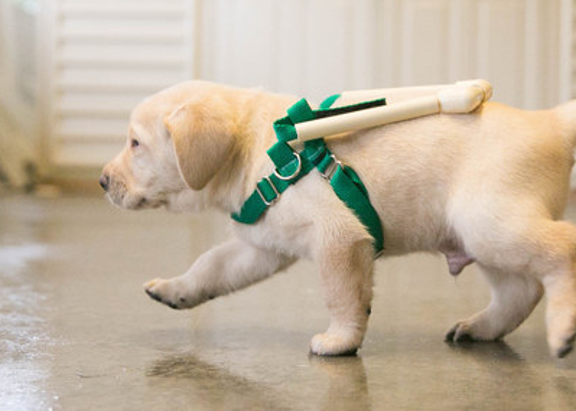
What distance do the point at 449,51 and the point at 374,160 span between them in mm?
5373

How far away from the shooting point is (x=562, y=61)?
662 centimetres

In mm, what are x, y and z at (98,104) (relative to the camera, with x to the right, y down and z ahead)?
(-1398, -746, 6969)

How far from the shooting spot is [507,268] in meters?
1.40

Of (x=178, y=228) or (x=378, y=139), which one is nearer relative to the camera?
(x=378, y=139)

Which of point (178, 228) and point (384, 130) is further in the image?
point (178, 228)

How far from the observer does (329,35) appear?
6.69m

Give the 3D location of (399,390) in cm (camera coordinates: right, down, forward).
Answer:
(14, 24, 121)

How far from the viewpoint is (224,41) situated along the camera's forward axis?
683 cm

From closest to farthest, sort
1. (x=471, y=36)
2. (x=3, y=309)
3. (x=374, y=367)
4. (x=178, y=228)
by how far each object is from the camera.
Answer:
1. (x=374, y=367)
2. (x=3, y=309)
3. (x=178, y=228)
4. (x=471, y=36)

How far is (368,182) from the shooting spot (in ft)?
4.72

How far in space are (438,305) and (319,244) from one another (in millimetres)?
696

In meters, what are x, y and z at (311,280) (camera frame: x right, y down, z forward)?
(0.06, 0.19, 2.43)

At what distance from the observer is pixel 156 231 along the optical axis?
12.4 ft

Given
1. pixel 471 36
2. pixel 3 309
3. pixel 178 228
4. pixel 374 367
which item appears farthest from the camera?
pixel 471 36

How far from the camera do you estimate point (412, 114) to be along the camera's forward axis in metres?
1.46

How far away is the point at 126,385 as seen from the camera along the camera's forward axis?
1.22m

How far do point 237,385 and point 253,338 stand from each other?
0.37 meters

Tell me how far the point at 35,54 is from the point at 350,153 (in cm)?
659

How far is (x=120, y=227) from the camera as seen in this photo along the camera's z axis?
12.9ft

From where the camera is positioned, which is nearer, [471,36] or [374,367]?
[374,367]

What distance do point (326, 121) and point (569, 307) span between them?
45 centimetres

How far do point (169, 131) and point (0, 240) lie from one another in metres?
1.96
